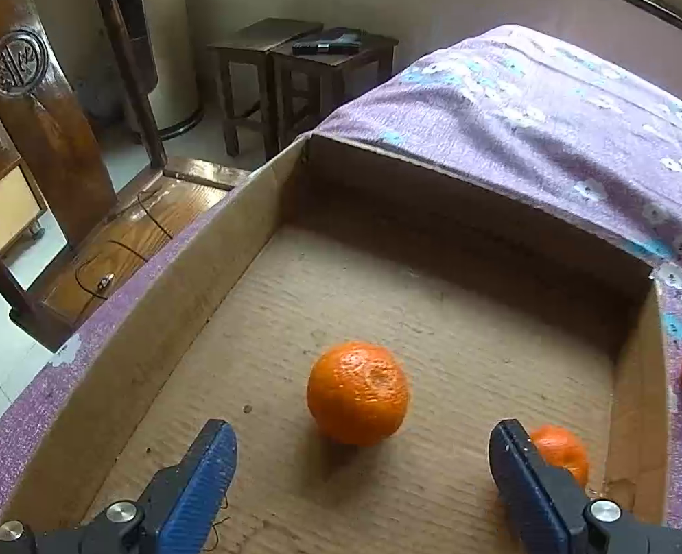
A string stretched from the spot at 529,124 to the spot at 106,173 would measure 0.628 meters.
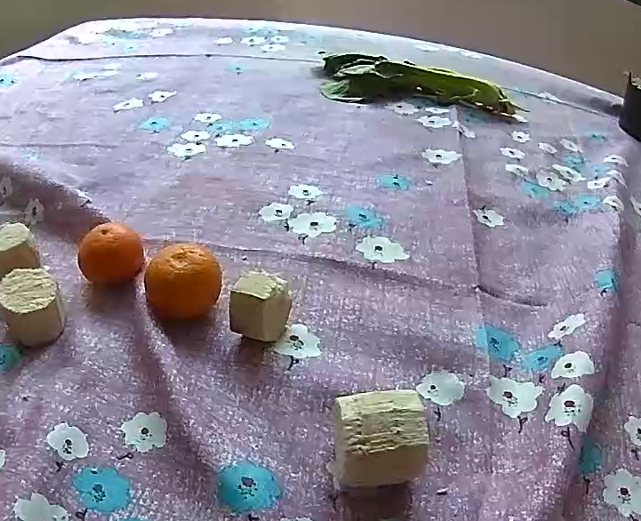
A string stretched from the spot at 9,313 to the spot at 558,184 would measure 0.376 meters.
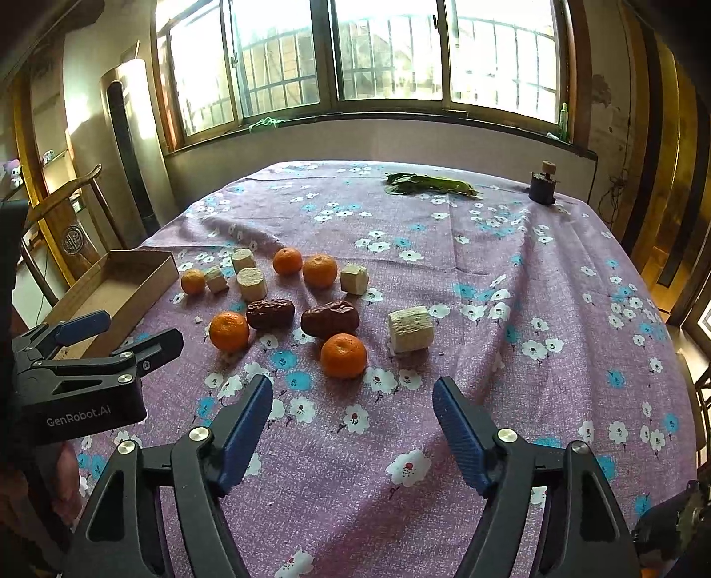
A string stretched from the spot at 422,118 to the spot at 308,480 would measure 1.331 meters.
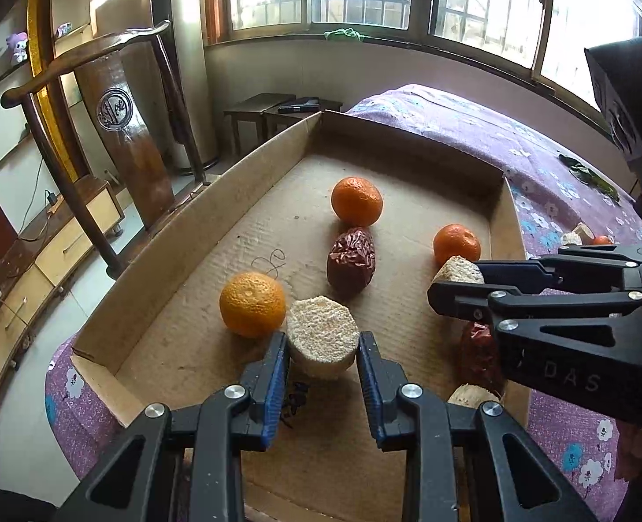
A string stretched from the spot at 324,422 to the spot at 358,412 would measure 0.017 meters.
